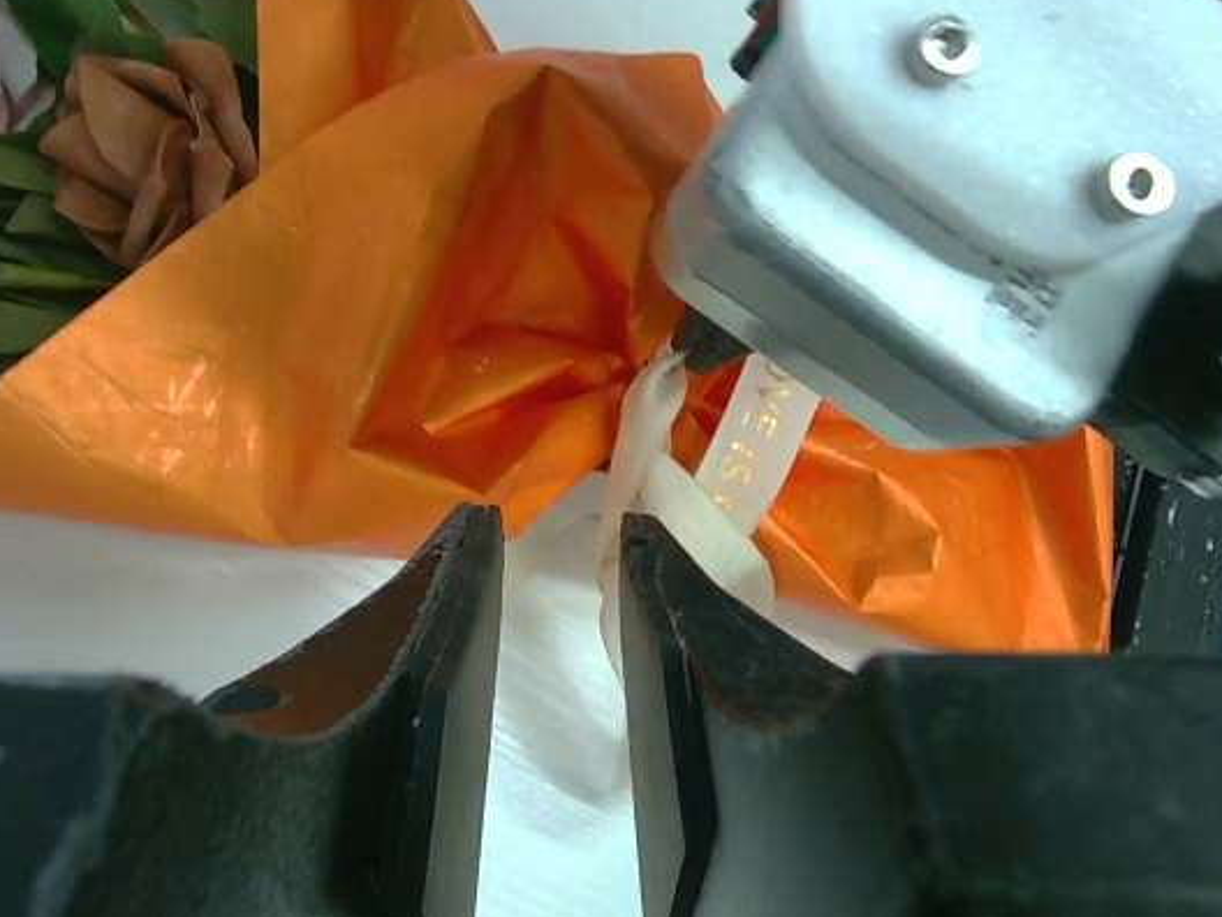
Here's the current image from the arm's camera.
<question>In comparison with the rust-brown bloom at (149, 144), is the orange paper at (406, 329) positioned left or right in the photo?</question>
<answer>Right</answer>
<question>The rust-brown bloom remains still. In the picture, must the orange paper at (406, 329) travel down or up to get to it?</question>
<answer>Up</answer>
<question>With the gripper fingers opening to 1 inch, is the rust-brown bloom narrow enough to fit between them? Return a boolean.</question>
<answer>False</answer>
